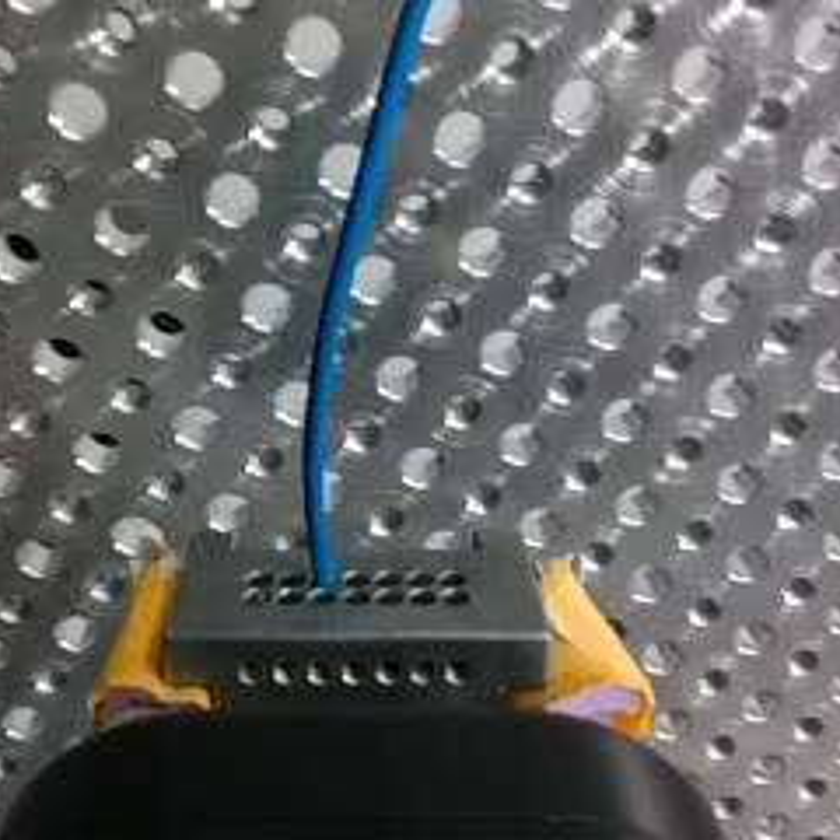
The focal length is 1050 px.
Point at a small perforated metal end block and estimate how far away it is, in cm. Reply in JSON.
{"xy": [428, 631], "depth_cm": 11.1}
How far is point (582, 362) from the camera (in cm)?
19.8
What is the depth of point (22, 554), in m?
0.214
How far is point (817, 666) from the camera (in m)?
0.234
